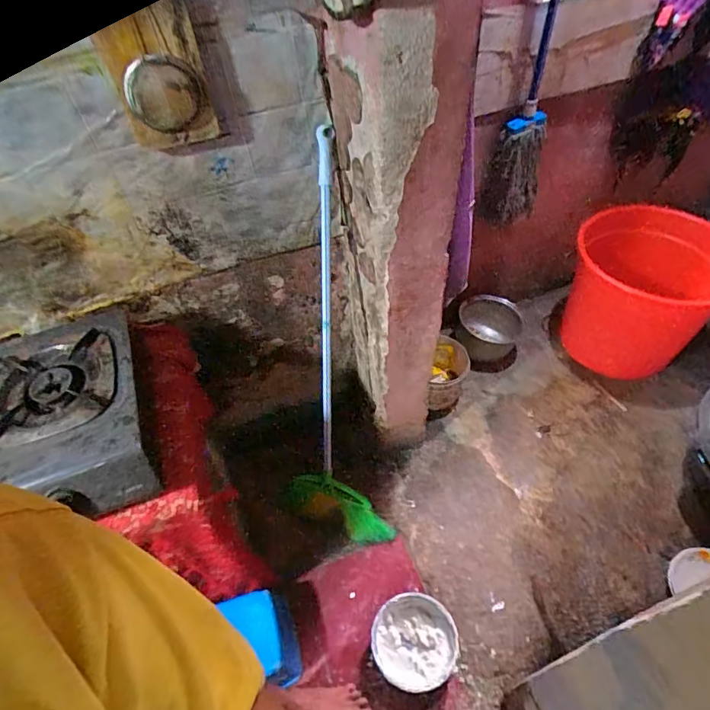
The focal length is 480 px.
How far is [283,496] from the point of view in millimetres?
1386

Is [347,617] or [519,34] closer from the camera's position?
[519,34]

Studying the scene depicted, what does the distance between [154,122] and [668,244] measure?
148.5 cm

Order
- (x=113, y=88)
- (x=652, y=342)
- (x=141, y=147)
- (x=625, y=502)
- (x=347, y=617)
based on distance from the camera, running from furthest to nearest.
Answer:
(x=652, y=342) > (x=625, y=502) > (x=347, y=617) > (x=141, y=147) > (x=113, y=88)

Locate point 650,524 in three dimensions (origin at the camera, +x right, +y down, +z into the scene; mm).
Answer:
(866, 496, 1390)

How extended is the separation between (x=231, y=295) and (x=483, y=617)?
102.5cm

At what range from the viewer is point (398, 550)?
4.379 feet

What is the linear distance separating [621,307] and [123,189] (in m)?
1.53

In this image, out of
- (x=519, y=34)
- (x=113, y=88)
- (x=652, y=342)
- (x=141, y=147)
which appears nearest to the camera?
(x=113, y=88)

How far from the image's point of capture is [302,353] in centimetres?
130.9

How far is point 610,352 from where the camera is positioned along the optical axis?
169.8cm

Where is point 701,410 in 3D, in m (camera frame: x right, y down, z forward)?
(1.077, 0.172, 1.478)

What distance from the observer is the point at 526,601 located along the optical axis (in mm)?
1233

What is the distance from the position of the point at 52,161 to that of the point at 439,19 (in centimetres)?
63.9

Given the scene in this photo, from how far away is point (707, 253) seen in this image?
4.814 ft

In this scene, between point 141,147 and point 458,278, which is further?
point 458,278

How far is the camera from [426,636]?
118.5 centimetres

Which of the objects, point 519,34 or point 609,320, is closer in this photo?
point 519,34

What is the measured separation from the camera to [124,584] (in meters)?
0.25

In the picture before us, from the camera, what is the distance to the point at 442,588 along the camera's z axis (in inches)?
49.82

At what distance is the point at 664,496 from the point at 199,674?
155.6 centimetres

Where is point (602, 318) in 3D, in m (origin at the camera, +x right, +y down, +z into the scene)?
(0.868, -0.129, 1.663)

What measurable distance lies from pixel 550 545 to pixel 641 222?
1018 mm
